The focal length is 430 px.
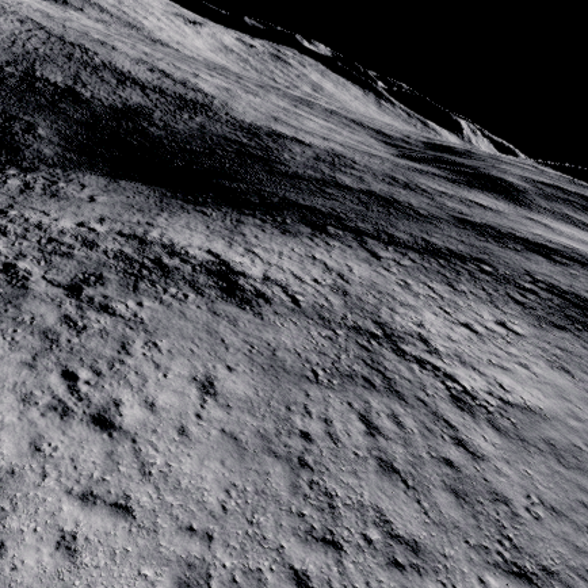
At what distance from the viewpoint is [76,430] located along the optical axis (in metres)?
10.4

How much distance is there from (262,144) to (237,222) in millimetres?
36097

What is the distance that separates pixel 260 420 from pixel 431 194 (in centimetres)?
5736

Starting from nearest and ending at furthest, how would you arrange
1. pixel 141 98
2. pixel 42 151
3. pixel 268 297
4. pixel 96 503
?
1. pixel 96 503
2. pixel 268 297
3. pixel 42 151
4. pixel 141 98

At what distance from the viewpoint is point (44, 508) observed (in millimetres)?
8292

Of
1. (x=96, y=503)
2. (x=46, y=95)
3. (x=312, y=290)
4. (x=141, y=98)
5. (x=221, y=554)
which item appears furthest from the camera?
(x=141, y=98)

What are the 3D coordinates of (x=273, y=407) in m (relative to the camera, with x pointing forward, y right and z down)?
(12.73, -0.55, 3.30)

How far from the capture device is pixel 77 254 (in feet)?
72.7

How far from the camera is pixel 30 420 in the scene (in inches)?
409

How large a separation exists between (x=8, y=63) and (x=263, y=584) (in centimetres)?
8121

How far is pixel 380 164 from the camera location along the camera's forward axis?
77.8 meters

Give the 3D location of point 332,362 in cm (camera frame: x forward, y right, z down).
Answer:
(1599, 150, 253)

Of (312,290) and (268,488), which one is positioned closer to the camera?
(268,488)

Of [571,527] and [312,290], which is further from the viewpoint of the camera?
[312,290]

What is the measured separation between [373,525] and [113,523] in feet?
17.2

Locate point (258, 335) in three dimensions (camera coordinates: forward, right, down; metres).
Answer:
(16.95, -1.31, 1.60)

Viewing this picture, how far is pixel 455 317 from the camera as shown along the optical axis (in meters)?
23.4

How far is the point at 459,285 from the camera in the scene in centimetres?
2922

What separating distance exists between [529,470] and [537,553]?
3.19 meters

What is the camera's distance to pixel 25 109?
2134 inches

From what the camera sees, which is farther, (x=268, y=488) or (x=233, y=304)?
(x=233, y=304)

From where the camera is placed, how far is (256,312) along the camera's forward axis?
19.0m

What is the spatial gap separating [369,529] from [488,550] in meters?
2.75
